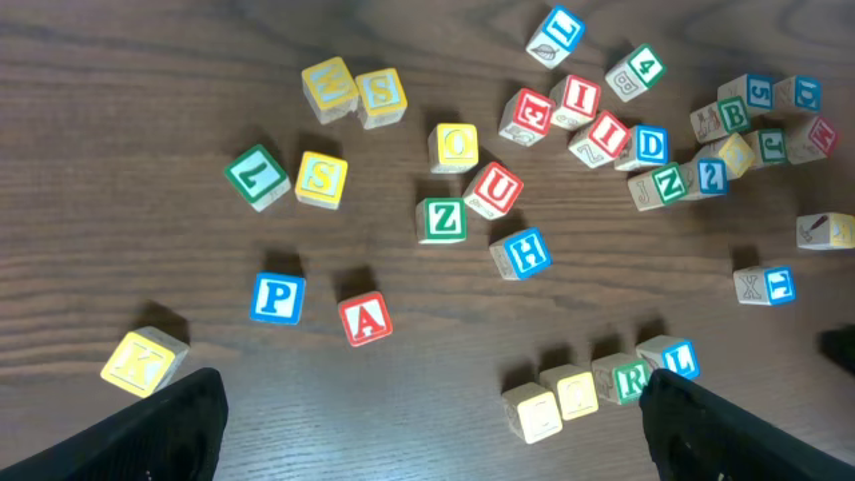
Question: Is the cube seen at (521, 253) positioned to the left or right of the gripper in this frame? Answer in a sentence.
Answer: Compared with the jaws, the cube seen at (521, 253) is off to the right.

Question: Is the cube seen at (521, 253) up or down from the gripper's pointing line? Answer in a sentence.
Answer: In the gripper's own frame, the vertical direction toward the cube seen at (521, 253) is down.

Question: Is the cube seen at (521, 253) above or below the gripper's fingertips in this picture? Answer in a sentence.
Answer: The cube seen at (521, 253) appears above the gripper's fingertips in the picture.

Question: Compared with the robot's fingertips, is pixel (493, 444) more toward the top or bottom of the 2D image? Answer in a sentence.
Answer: Pixel (493, 444) is nearer the bottom of the 2D image than the robot's fingertips.

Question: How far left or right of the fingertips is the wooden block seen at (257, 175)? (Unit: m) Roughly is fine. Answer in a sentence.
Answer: The side offset from the fingertips to the wooden block seen at (257, 175) works out to 0.11 m to the left.

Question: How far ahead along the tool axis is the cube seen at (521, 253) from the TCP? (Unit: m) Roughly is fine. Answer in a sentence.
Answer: Only counting the approach direction, the cube seen at (521, 253) is forward of the fingertip plane by 0.21 m.

